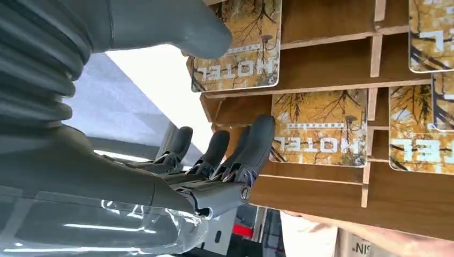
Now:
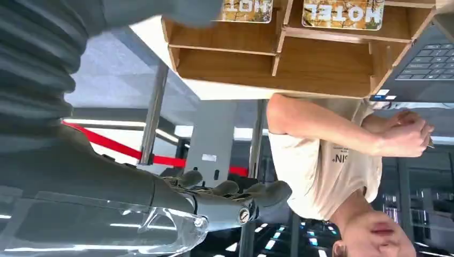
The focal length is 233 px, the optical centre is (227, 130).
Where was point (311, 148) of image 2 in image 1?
[328, 235]
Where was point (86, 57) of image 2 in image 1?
[107, 93]
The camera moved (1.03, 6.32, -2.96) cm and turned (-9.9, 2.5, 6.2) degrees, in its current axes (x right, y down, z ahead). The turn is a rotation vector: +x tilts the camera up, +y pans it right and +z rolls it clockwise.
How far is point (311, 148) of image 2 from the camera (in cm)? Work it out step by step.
In image 1: (328, 235)
Lens distortion: small
Without the rotation = (328, 235) rotated by (9.9, -2.5, -6.2) degrees = (319, 178)
Shift in y = 178 − 148 = 30 px
Pixels from centre = 178 − 130 = 48 px
Depth = (focal length × move down − pixels from centre × move ahead) ÷ shift = (233 × 6.32 − 48 × (-2.96)) ÷ 30 = (1472.56 − (-142.08)) ÷ 30 = 1614.64 ÷ 30 = 53.8 cm
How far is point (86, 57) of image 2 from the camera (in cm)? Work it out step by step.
In image 1: (107, 93)
Lens distortion: small
Without the rotation = (107, 93) rotated by (9.9, -2.5, -6.2) degrees = (83, 64)
Shift in y = 64 − 57 = 7 px, too small to triangulate
Depth ≈ 161.3 cm
